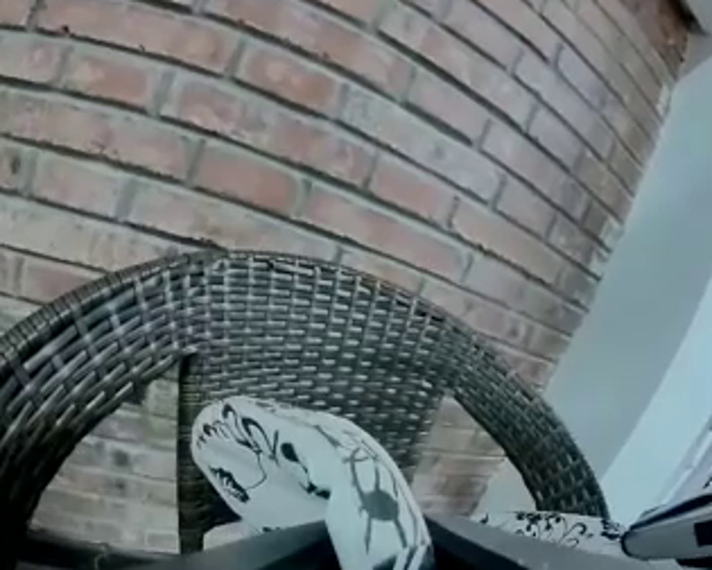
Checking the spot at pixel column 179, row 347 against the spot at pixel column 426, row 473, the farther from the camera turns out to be the spot at pixel column 426, row 473.
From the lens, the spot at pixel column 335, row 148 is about 396 mm away.
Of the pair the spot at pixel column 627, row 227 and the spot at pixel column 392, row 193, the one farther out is the spot at pixel column 627, row 227.
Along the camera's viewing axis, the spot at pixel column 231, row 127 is 361 mm out.
